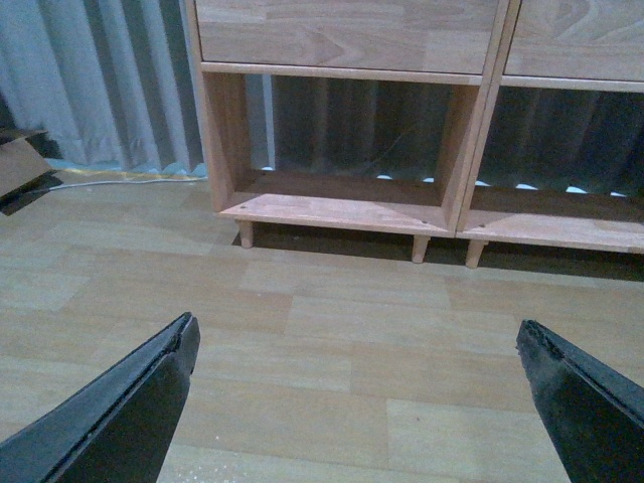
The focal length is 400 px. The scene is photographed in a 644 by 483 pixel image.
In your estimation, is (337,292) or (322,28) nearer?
(322,28)

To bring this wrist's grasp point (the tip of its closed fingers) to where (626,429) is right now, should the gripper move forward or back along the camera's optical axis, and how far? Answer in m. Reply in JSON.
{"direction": "back", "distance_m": 0.031}

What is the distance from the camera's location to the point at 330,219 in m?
0.997

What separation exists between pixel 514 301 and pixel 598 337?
0.172 metres

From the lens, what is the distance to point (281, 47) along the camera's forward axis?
78.2 centimetres

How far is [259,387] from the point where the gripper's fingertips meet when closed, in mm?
662

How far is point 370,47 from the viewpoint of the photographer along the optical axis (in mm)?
758

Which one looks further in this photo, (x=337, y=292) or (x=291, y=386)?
(x=337, y=292)

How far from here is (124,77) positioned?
46.89 inches

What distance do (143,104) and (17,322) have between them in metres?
0.698

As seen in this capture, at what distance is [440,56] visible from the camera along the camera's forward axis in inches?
29.56

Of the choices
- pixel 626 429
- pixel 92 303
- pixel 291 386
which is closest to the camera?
pixel 626 429

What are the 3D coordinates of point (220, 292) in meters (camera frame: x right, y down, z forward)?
(-0.231, 0.103, 0.921)

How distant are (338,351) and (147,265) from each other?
1.771 feet

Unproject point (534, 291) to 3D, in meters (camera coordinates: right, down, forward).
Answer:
(0.505, 0.104, 0.946)

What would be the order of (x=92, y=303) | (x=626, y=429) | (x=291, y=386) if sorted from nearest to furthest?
(x=626, y=429), (x=291, y=386), (x=92, y=303)

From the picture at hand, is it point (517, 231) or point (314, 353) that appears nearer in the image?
point (314, 353)

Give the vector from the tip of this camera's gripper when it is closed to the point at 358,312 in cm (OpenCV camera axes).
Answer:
(7.2, 12.0, 77.5)

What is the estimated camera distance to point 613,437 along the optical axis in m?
0.073

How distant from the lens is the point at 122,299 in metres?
0.898

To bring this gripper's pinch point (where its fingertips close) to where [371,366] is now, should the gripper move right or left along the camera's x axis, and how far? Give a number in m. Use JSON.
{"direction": "right", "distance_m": 0.085}

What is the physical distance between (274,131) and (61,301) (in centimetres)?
70.4

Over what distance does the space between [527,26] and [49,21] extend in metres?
1.229

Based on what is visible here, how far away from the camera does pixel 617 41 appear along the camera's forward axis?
2.271 ft

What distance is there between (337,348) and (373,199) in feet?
1.473

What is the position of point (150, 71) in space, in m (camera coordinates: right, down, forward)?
(-0.503, -0.515, 1.169)

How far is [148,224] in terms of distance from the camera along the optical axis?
115.2 cm
